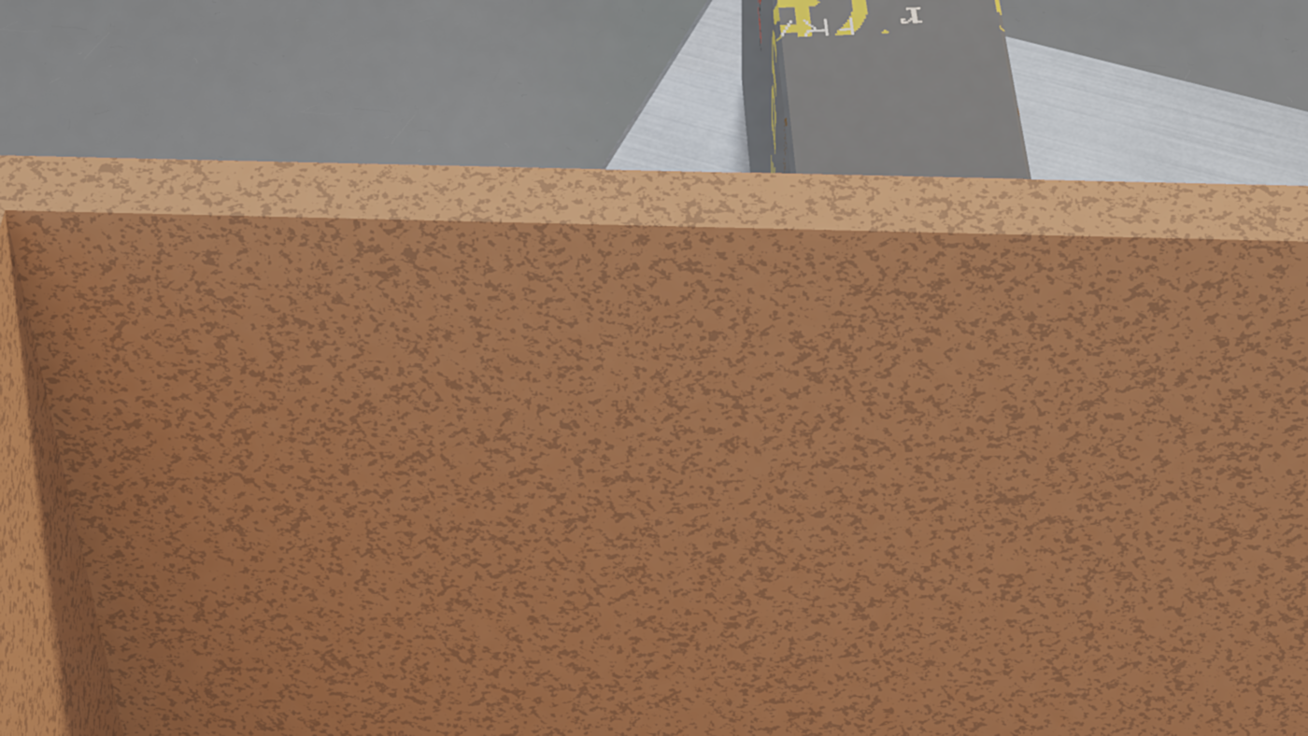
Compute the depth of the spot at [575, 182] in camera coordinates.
Close to 383 millimetres.
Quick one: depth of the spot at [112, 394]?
It's 404 millimetres away.
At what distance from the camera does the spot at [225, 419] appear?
It's 406 millimetres away.
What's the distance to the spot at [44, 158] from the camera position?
It's roughly 388 millimetres from the lens.
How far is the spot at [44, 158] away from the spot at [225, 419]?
That's roughly 42 millimetres.
